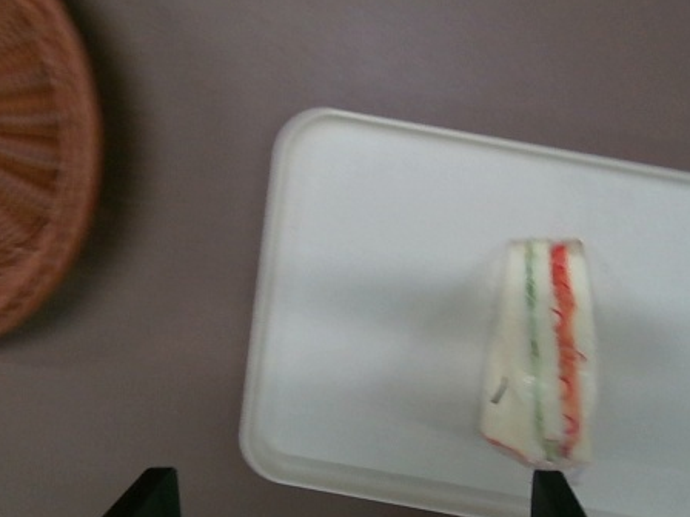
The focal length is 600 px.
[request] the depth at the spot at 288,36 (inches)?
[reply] 15.3 in
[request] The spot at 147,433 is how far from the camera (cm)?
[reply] 45.2 cm
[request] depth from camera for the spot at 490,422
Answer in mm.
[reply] 378 mm
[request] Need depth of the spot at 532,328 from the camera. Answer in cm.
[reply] 35.7 cm
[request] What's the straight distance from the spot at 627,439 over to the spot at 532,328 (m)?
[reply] 0.126 m
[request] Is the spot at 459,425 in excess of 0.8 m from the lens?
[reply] No
